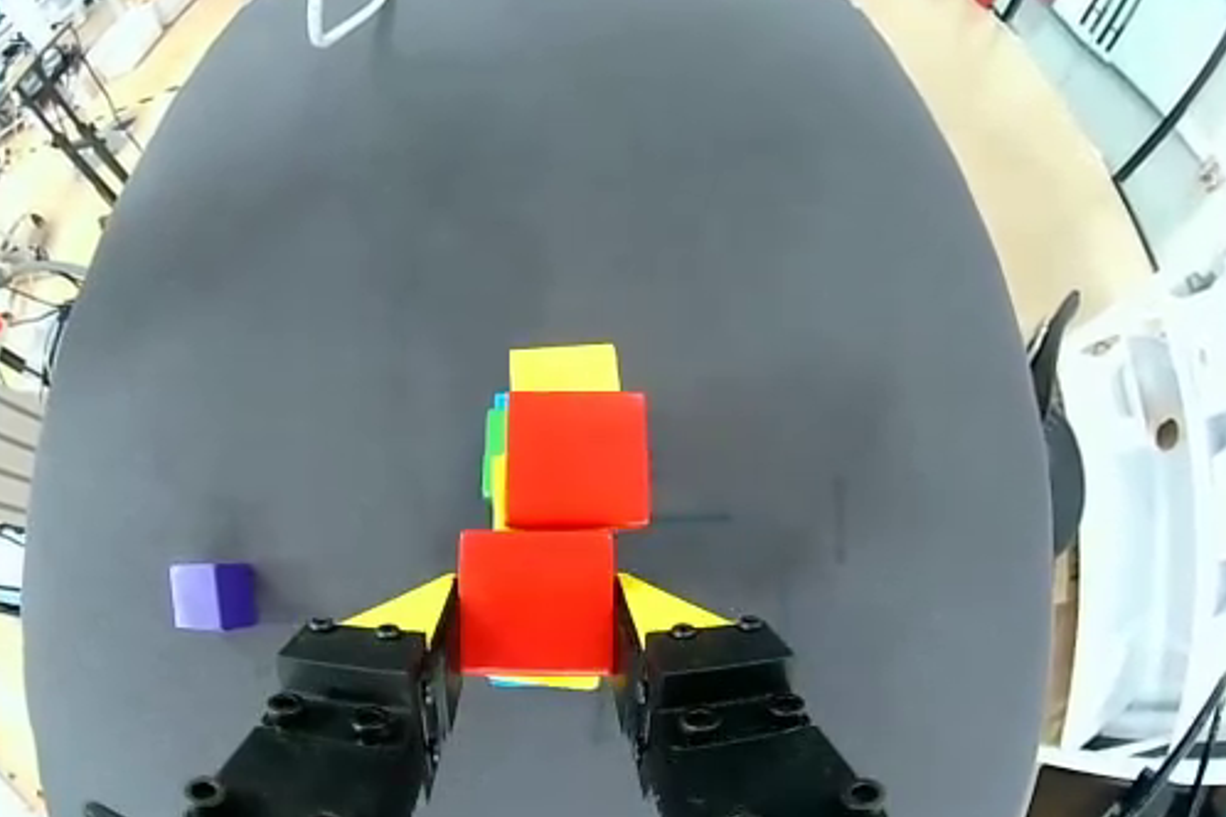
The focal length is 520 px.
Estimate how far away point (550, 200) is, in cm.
27.3
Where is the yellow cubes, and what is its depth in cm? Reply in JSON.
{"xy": [562, 367], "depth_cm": 14.6}
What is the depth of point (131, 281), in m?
0.262
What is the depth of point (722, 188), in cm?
27.8
